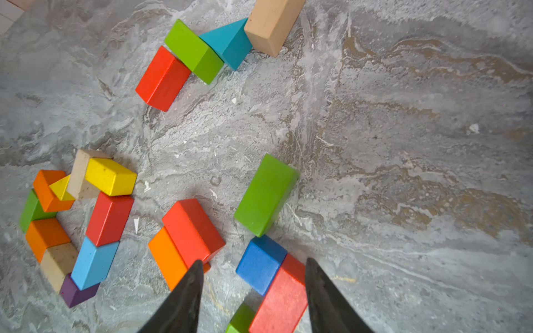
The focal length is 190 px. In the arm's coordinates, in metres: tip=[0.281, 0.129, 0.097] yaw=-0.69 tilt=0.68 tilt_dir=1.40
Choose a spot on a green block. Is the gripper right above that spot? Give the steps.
Green block: at (274, 179)
Where the gripper would land: (291, 232)
Gap right in the image ≈ -0.008 m
Gap up in the image ≈ 0.045 m
Image right, in the arm's axes = (cos(yaw), sin(yaw)) = (cos(-0.69), sin(-0.69)) = (0.771, -0.637)
Image up, in the arm's axes = (-sin(yaw), cos(yaw)) = (0.637, 0.771)
Move = gap right * image right + gap up * image up = -0.008 * (0.771, -0.637) + 0.045 * (0.637, 0.771) = (0.022, 0.040) m
Target = tip + move = (0.281, 0.129) + (0.022, 0.040) = (0.303, 0.169) m
Length of the move = sqrt(0.022^2 + 0.040^2) = 0.046 m
Lined up (within 0.02 m)? 0.046 >= 0.02, so no
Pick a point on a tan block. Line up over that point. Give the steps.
Tan block: at (273, 17)
Where the gripper would land: (291, 232)
Gap right in the image ≈ -0.006 m
Gap up in the image ≈ 0.179 m
Image right, in the arm's axes = (cos(yaw), sin(yaw)) = (cos(-0.69), sin(-0.69)) = (0.771, -0.637)
Image up, in the arm's axes = (-sin(yaw), cos(yaw)) = (0.637, 0.771)
Move = gap right * image right + gap up * image up = -0.006 * (0.771, -0.637) + 0.179 * (0.637, 0.771) = (0.109, 0.142) m
Target = tip + move = (0.281, 0.129) + (0.109, 0.142) = (0.390, 0.271) m
Length of the move = sqrt(0.109^2 + 0.142^2) = 0.179 m
Lined up before the move (within 0.02 m)? 0.179 >= 0.02, so no
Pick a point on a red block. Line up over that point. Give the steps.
Red block: at (165, 77)
Where the gripper would land: (291, 232)
Gap right in the image ≈ -0.133 m
Gap up in the image ≈ 0.155 m
Image right, in the arm's axes = (cos(yaw), sin(yaw)) = (cos(-0.69), sin(-0.69)) = (0.771, -0.637)
Image up, in the arm's axes = (-sin(yaw), cos(yaw)) = (0.637, 0.771)
Move = gap right * image right + gap up * image up = -0.133 * (0.771, -0.637) + 0.155 * (0.637, 0.771) = (-0.004, 0.204) m
Target = tip + move = (0.281, 0.129) + (-0.004, 0.204) = (0.277, 0.333) m
Length of the move = sqrt((-0.004)^2 + 0.204^2) = 0.204 m
Lined up before the move (within 0.02 m)? 0.204 >= 0.02, so no
